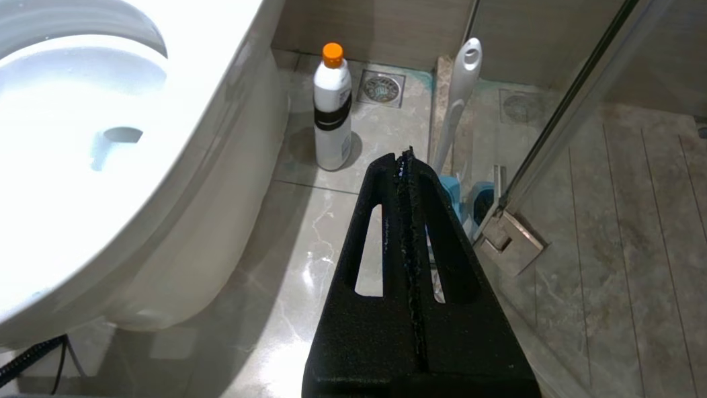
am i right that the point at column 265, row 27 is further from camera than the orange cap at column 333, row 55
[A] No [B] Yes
A

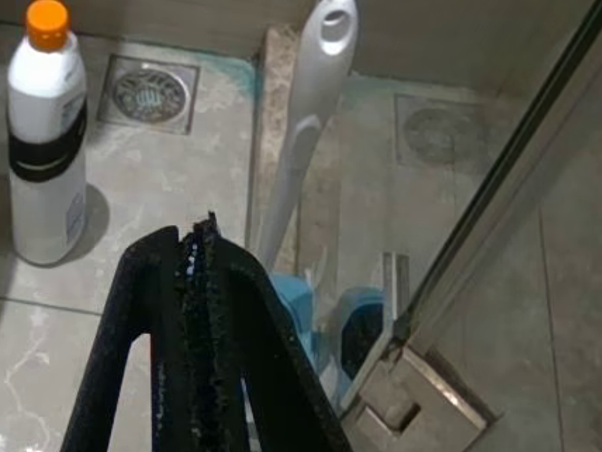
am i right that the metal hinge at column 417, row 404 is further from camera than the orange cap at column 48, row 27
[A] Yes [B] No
B

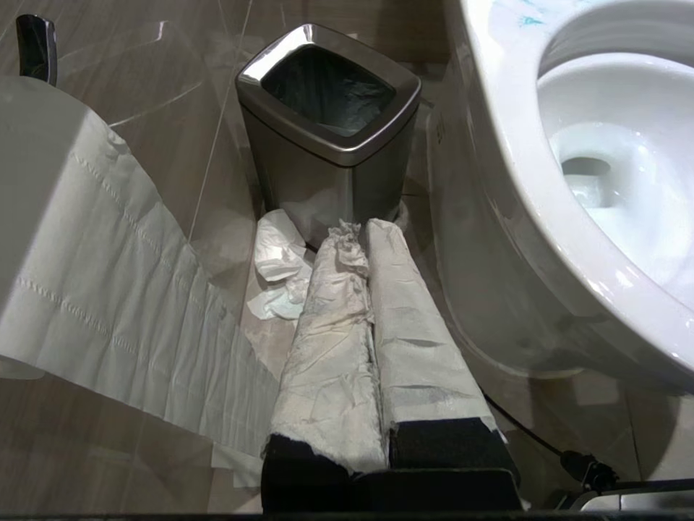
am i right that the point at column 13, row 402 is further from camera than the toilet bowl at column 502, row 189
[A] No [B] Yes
A

